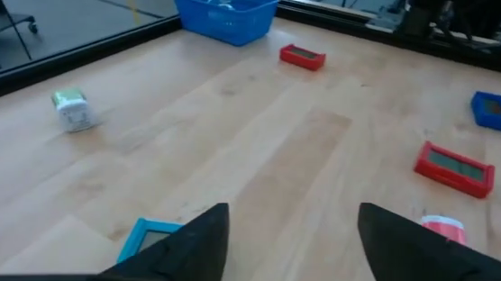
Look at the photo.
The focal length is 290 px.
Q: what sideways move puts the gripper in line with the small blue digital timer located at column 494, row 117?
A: 25.6 cm right
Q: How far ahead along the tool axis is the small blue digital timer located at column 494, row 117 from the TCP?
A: 23.9 cm
